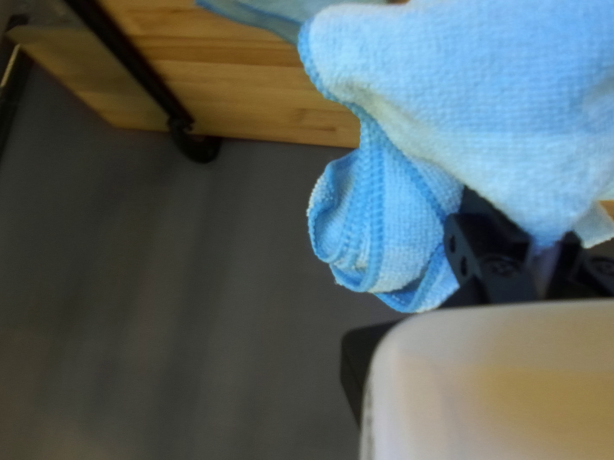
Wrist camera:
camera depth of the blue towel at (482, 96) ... 10.9 cm.
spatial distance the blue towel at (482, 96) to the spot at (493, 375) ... 7.1 cm.
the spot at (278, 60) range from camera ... 50.8 cm.
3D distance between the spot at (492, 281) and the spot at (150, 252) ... 68.2 cm.
